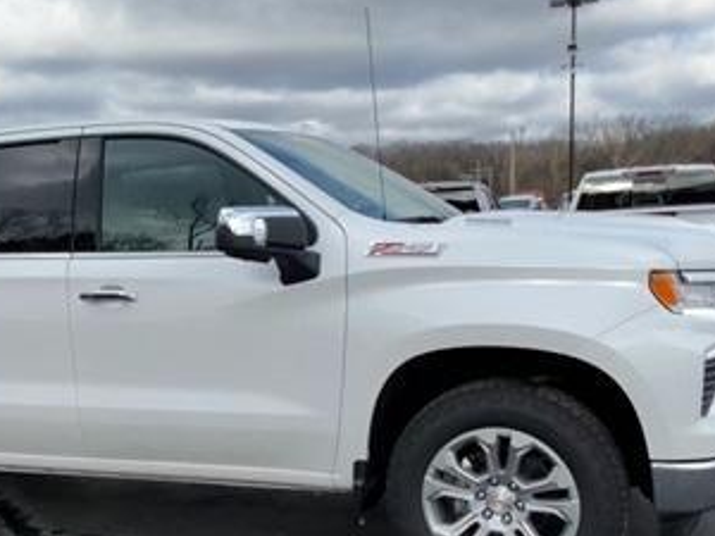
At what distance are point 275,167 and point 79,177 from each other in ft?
2.94

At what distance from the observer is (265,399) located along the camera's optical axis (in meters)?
3.70

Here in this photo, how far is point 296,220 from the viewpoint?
11.3ft

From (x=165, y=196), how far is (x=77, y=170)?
44 cm

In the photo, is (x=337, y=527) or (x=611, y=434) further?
(x=337, y=527)

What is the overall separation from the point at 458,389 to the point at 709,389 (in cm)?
85

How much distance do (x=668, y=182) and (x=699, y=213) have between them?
255 cm

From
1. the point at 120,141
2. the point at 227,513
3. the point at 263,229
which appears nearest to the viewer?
the point at 263,229

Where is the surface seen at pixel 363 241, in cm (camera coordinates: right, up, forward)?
(2, 10, 363)

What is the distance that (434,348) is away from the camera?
3.56 m

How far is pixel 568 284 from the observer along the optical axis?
349cm

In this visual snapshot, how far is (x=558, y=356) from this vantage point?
11.9 ft

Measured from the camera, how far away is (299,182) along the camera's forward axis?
380cm

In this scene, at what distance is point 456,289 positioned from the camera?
3.54 m

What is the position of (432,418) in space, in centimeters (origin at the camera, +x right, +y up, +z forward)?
(29, -58, 362)

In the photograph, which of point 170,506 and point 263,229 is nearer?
point 263,229

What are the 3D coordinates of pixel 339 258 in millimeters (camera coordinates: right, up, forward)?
(-72, 36, 3618)

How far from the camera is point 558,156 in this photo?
75531 mm

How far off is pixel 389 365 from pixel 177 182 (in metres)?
1.20

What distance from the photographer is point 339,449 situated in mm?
3674

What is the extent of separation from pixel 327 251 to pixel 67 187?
1.24m

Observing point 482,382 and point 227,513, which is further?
point 227,513

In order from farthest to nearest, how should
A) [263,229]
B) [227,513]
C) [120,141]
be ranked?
[227,513]
[120,141]
[263,229]
